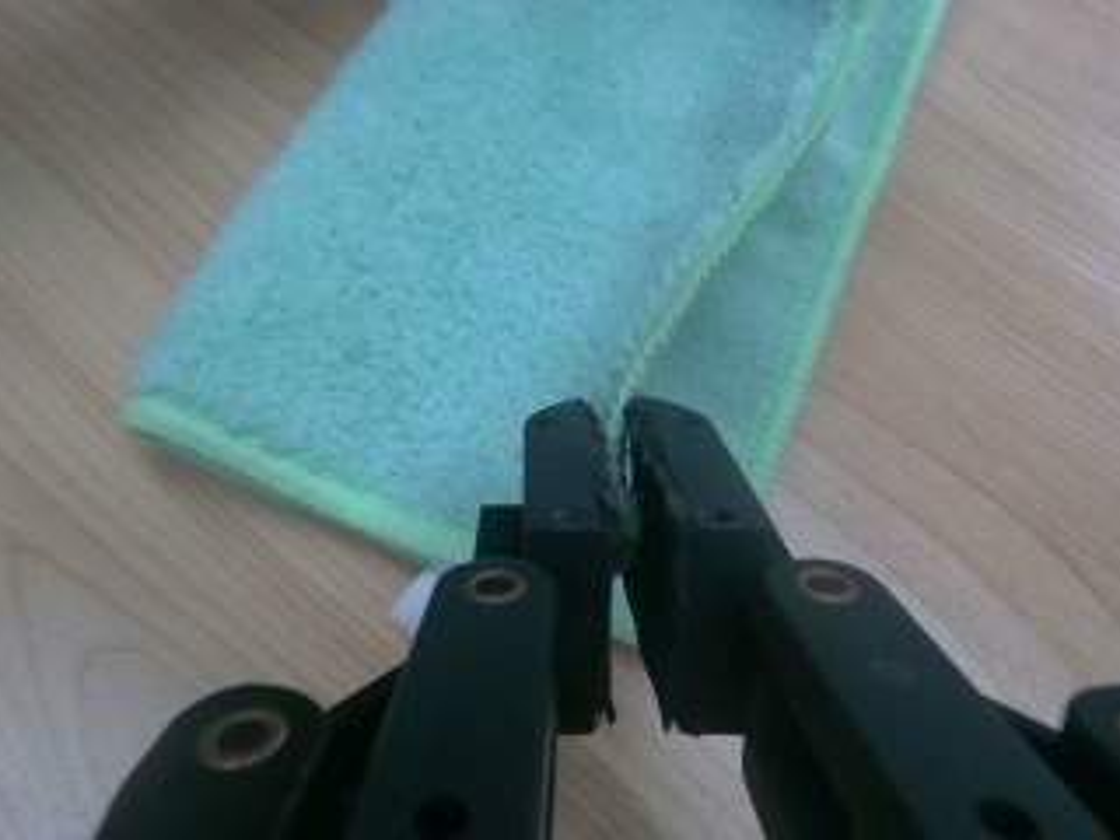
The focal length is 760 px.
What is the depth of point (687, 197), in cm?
17.3
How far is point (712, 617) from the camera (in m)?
0.076
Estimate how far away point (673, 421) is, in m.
0.100
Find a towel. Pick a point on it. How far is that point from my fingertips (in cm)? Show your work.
Where the fingertips would meet: at (604, 463), depth ≈ 11.2 cm
Towel: at (547, 218), depth ≈ 17.2 cm
Forward = object depth - fingertip depth = 17.2 - 11.2 = 6.0 cm
Right of the fingertips ≈ -0.8 cm
Down from the fingertips ≈ -5.2 cm
Straight-line distance = √(forward² + right² + down²) = √(6.0² + (-0.8)² + (-5.2)²) = 8.0 cm
